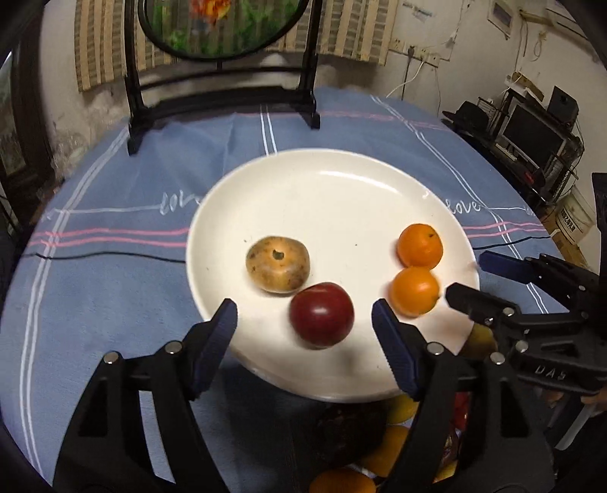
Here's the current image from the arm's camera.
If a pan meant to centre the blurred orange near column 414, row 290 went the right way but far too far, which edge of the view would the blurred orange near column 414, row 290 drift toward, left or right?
left
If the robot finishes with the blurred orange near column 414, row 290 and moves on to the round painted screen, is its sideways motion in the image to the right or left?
left
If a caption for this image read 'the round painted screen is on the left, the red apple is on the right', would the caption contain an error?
no
